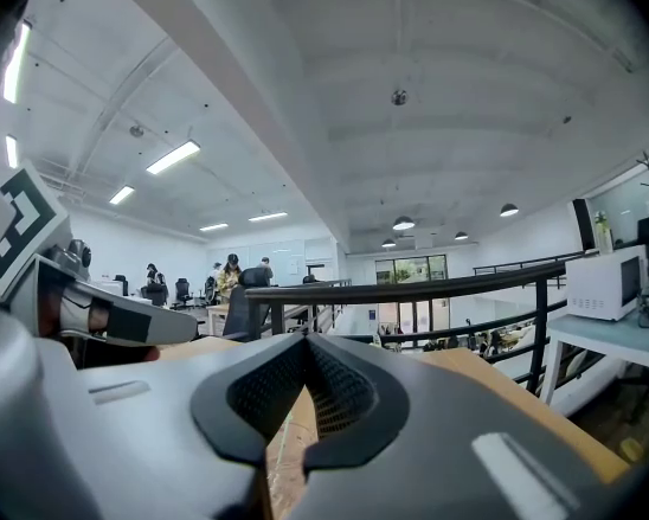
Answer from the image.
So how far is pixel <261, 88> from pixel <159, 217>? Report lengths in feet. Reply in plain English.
The vector from pixel <261, 88> to pixel <159, 217> has a length of 21.2 feet.
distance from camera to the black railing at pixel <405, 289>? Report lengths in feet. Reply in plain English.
The camera sees the black railing at pixel <405, 289> at a depth of 2.4 feet.
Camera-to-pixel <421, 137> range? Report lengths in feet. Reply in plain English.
Pixel <421, 137> has a depth from the camera of 9.5 feet.
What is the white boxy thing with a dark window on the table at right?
A microwave oven
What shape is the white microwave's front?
Rectangular
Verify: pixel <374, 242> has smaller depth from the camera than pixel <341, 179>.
No
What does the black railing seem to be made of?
Painted metal
